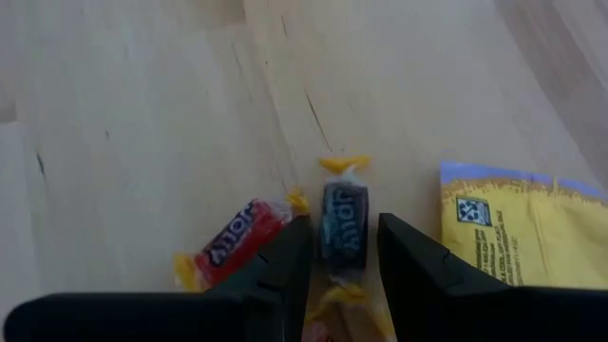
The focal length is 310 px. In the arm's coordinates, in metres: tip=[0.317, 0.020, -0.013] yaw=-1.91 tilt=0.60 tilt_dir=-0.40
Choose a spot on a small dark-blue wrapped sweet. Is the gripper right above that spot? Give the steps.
Small dark-blue wrapped sweet: at (344, 226)
Where the gripper would land: (336, 225)
Offset right in the picture ≈ 0.002 m
Offset up in the picture ≈ -0.002 m
Picture right, in the arm's axes = (cos(yaw), sin(yaw)) = (cos(-1.91), sin(-1.91)) = (-0.333, -0.943)
Picture up, in the arm's axes = (-sin(yaw), cos(yaw)) = (0.943, -0.333)
Move = offset right * picture right + offset up * picture up = 0.002 * (-0.333, -0.943) + (-0.002) * (0.943, -0.333) = (-0.003, -0.001) m
Goal = tip + move = (0.317, 0.020) + (-0.003, -0.001) = (0.314, 0.019) m
Length of the move = sqrt((-0.003)^2 + (-0.001)^2) = 0.003 m
Lined up (within 0.02 m)? 0.003 < 0.02, so yes
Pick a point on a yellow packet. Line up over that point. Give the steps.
Yellow packet: at (518, 228)
Where the gripper would land: (336, 225)
Offset right in the picture ≈ 0.060 m
Offset up in the picture ≈ -0.002 m
Picture right, in the arm's axes = (cos(yaw), sin(yaw)) = (cos(-1.91), sin(-1.91)) = (-0.333, -0.943)
Picture up, in the arm's axes = (-sin(yaw), cos(yaw)) = (0.943, -0.333)
Move = offset right * picture right + offset up * picture up = 0.060 * (-0.333, -0.943) + (-0.002) * (0.943, -0.333) = (-0.022, -0.056) m
Goal = tip + move = (0.317, 0.020) + (-0.022, -0.056) = (0.295, -0.036) m
Length of the move = sqrt((-0.022)^2 + (-0.056)^2) = 0.060 m
Lined up before moving (within 0.02 m)? 0.060 >= 0.02, so no
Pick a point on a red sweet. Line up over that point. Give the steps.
Red sweet: at (233, 244)
Where the gripper would land: (336, 225)
Offset right in the picture ≈ -0.033 m
Offset up in the picture ≈ -0.008 m
Picture right, in the arm's axes = (cos(yaw), sin(yaw)) = (cos(-1.91), sin(-1.91)) = (-0.333, -0.943)
Picture up, in the arm's axes = (-sin(yaw), cos(yaw)) = (0.943, -0.333)
Move = offset right * picture right + offset up * picture up = -0.033 * (-0.333, -0.943) + (-0.008) * (0.943, -0.333) = (0.003, 0.034) m
Goal = tip + move = (0.317, 0.020) + (0.003, 0.034) = (0.320, 0.054) m
Length of the move = sqrt(0.003^2 + 0.034^2) = 0.034 m
Lined up before moving (within 0.02 m)? 0.034 >= 0.02, so no
